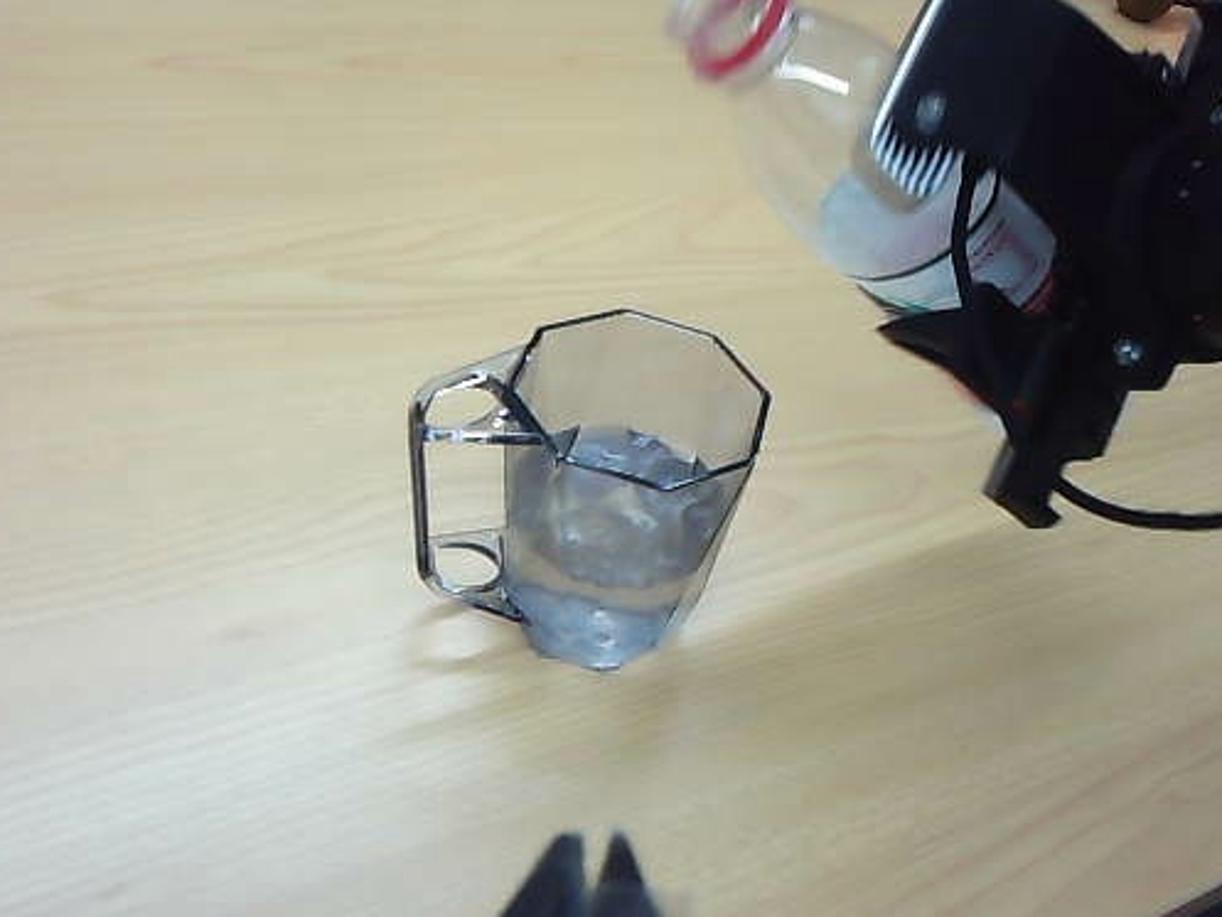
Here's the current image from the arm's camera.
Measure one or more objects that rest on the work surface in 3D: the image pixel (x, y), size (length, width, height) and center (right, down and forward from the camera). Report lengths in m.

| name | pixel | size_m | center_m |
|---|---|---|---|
| clear glass mug | [630, 438] | [0.100, 0.075, 0.104] | [-0.010, 0.012, 0.376] |

